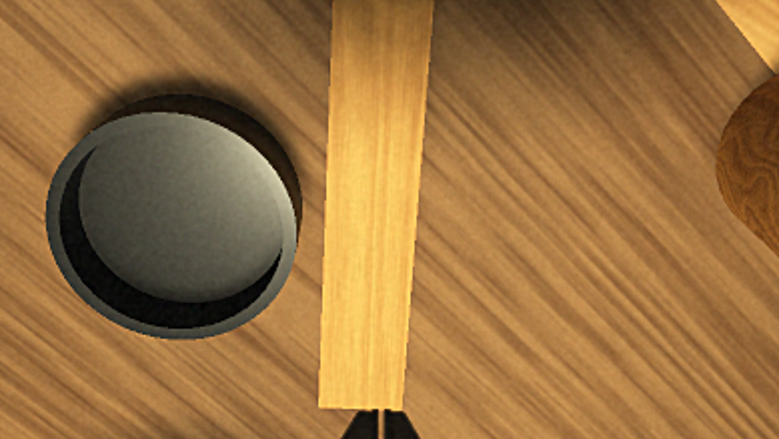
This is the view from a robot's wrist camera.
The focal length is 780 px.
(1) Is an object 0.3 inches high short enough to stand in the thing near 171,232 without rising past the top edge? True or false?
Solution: True
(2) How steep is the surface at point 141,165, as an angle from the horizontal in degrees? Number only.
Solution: 0
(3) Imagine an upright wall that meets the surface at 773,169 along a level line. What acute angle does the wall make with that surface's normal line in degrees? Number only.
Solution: 90
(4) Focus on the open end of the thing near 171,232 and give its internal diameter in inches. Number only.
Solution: 2.3
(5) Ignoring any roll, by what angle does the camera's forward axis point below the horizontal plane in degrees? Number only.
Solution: 66
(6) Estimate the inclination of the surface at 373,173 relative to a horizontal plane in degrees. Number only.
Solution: 0
